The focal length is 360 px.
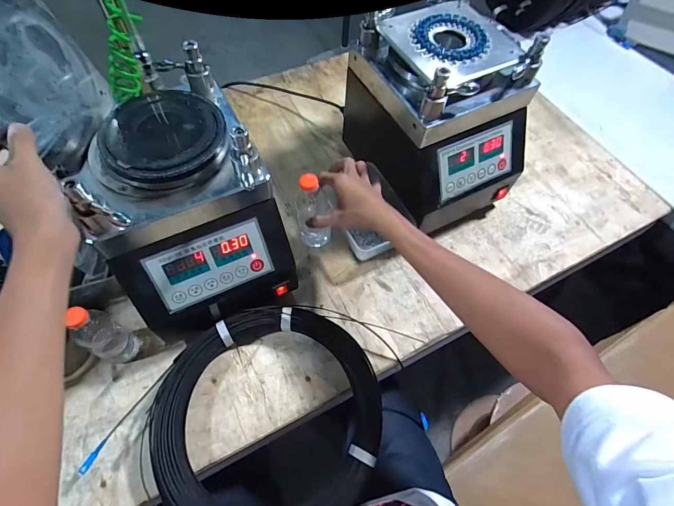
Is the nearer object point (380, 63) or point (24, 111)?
point (24, 111)

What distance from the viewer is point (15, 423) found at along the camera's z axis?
0.808ft

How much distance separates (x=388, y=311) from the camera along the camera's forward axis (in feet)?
2.038

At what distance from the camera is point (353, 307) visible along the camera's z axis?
2.032 ft

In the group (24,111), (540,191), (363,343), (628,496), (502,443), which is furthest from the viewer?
(540,191)

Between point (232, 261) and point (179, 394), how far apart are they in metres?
0.203

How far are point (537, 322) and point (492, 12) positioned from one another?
3.837 feet

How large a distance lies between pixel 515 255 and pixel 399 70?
1.296 feet

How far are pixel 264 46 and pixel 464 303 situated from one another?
2.311m

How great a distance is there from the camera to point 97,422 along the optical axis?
51.6 cm

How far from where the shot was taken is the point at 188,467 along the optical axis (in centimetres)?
48.1

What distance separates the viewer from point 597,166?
2.650 ft

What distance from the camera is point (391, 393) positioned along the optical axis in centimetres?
67.6

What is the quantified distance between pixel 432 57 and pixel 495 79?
0.120 metres

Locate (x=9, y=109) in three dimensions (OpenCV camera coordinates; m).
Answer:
(-0.331, -0.144, 0.364)

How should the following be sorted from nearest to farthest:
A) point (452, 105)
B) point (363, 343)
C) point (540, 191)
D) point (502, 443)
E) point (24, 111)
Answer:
point (24, 111) → point (452, 105) → point (363, 343) → point (502, 443) → point (540, 191)

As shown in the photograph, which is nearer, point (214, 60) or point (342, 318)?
point (342, 318)

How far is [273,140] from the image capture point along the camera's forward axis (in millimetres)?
801

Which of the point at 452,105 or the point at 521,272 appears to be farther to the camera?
the point at 521,272

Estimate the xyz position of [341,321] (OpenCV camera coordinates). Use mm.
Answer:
(8, 117, 606)

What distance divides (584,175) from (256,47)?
6.842 feet

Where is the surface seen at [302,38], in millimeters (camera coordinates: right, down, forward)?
(-204, -1270, 2159)

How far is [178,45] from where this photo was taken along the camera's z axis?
203.4 cm
